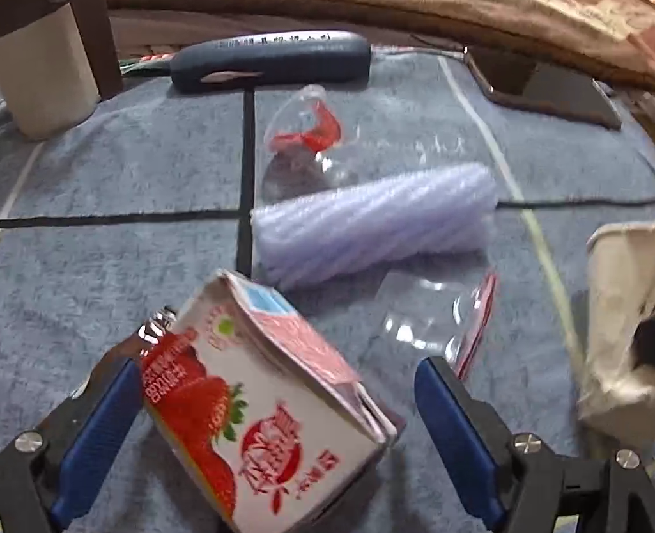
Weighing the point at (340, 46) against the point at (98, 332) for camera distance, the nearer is the point at (98, 332).
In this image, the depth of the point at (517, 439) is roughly 7.5 cm.
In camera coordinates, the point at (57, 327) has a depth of 14.5 cm.
